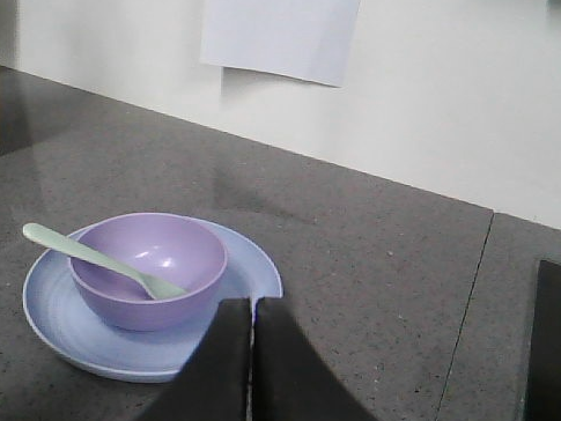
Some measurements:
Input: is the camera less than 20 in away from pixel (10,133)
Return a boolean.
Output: False
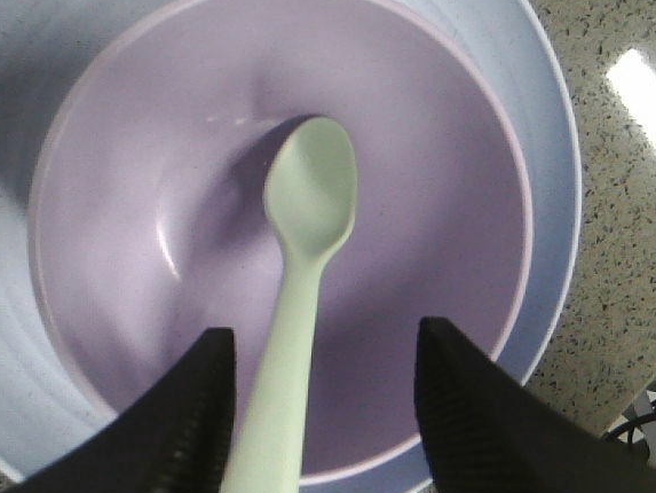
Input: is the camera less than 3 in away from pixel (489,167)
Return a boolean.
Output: False
